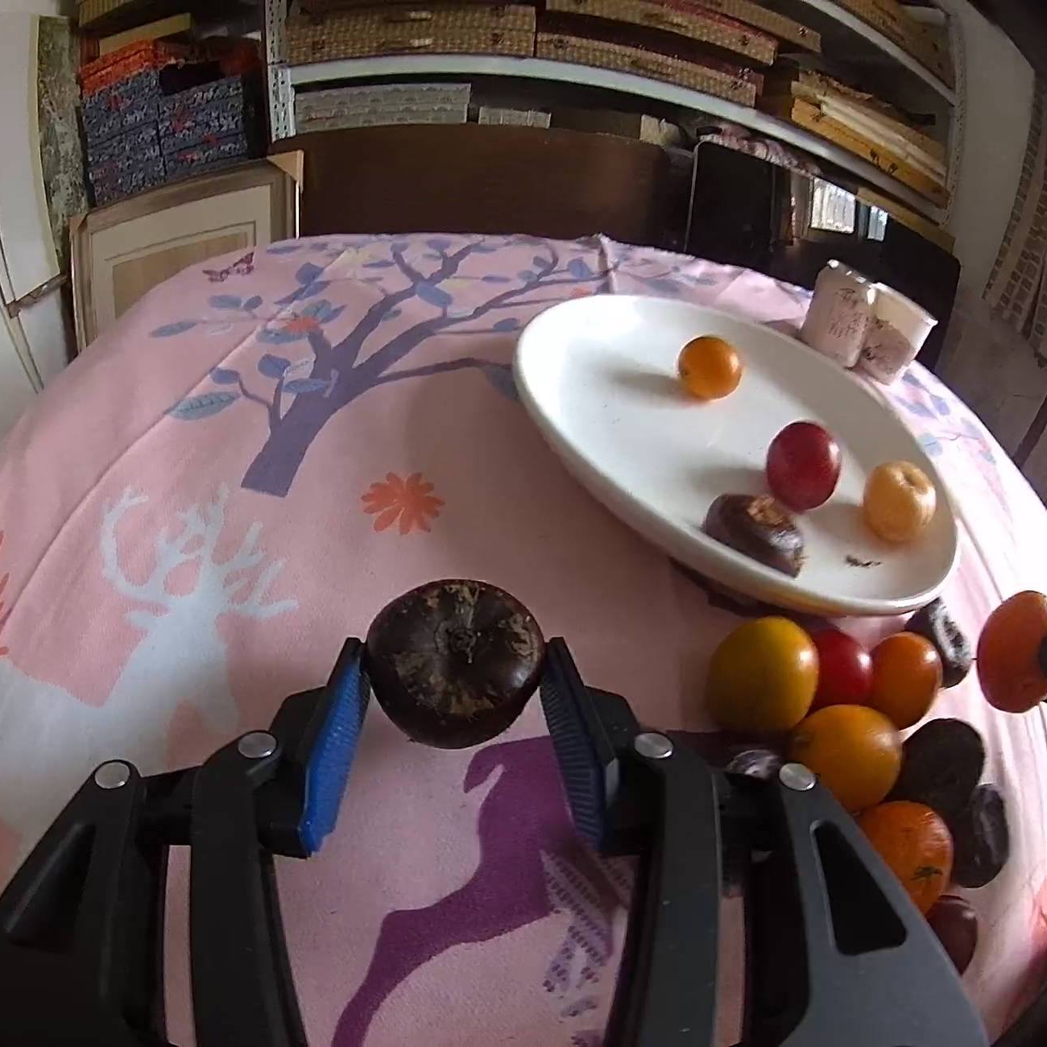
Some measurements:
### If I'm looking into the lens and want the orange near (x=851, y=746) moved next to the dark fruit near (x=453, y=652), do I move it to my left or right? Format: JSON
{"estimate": "right"}

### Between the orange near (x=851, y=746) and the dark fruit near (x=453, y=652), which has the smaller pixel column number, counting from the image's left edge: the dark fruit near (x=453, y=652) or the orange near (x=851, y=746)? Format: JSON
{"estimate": "the dark fruit"}

